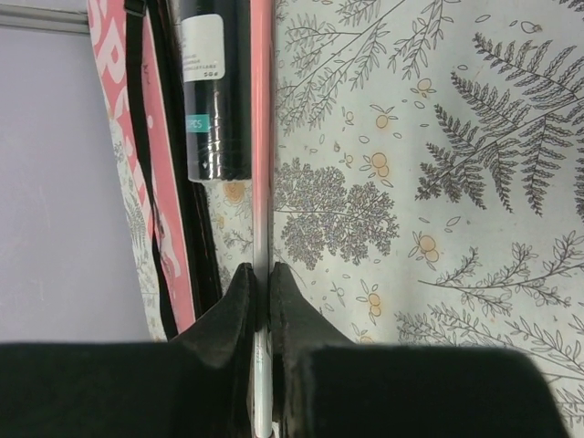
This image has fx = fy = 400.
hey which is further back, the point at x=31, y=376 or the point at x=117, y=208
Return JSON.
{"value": "point at x=117, y=208"}

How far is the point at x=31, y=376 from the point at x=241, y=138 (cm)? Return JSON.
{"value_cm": 28.2}

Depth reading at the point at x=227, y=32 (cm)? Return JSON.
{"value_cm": 27.9}

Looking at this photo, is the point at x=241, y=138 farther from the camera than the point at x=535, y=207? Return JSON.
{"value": true}

